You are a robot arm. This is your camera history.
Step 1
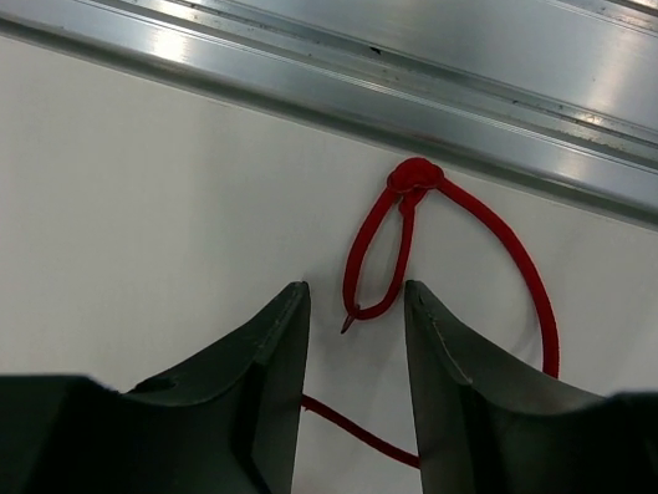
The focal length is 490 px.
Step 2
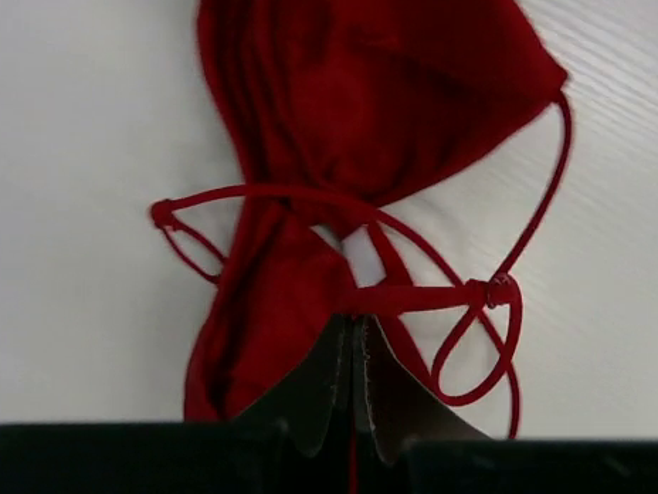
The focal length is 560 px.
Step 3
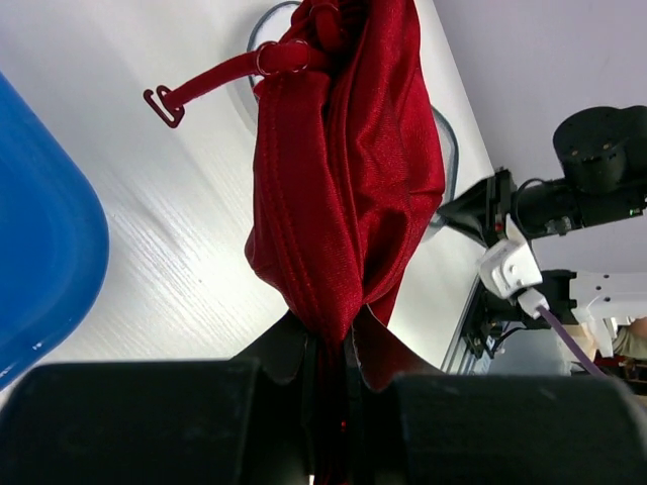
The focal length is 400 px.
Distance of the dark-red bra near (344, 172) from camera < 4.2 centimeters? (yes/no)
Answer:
no
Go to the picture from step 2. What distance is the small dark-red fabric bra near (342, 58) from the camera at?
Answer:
23 centimeters
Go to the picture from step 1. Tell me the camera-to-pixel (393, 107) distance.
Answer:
12 centimeters
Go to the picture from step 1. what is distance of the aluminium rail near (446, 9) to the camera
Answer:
11 centimeters
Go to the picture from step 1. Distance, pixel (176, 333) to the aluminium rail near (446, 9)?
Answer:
13 centimeters
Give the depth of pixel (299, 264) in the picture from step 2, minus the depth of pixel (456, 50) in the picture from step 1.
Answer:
13 centimeters
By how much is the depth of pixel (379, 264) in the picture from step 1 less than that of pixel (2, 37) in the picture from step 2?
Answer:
11 centimeters
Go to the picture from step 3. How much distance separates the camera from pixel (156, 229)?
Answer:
28 centimeters
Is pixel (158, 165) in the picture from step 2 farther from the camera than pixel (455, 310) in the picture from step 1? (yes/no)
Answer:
yes
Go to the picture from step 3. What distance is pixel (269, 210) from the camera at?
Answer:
10 centimeters
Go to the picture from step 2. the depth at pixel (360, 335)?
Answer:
13 centimeters
